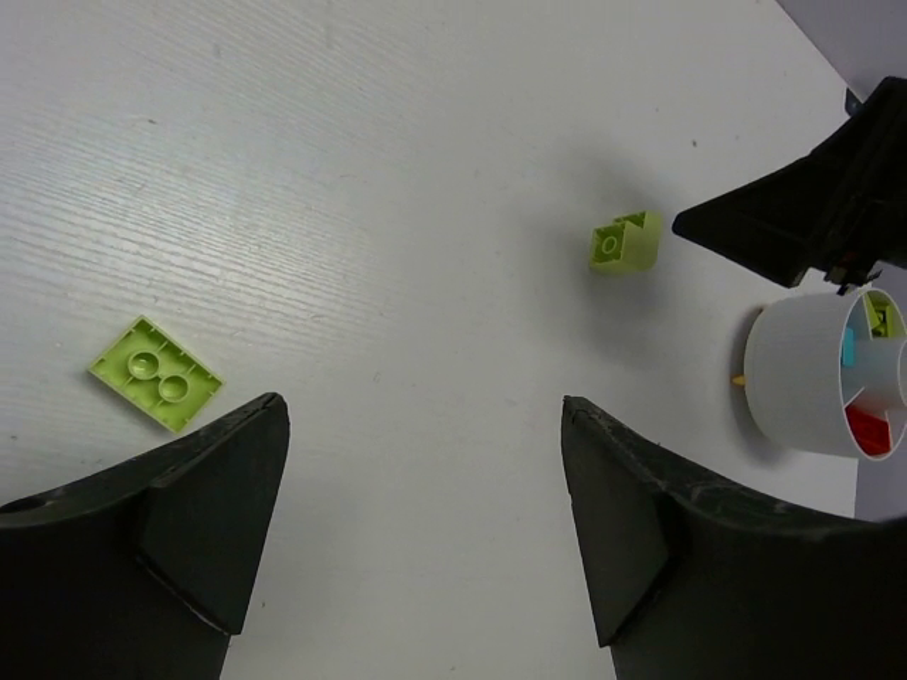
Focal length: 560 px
The object referred to as the small lime-green plastic brick @ column 143, row 367 is roughly 1.8 inches long.
The small lime-green plastic brick @ column 143, row 367 is roughly 1.2 inches across.
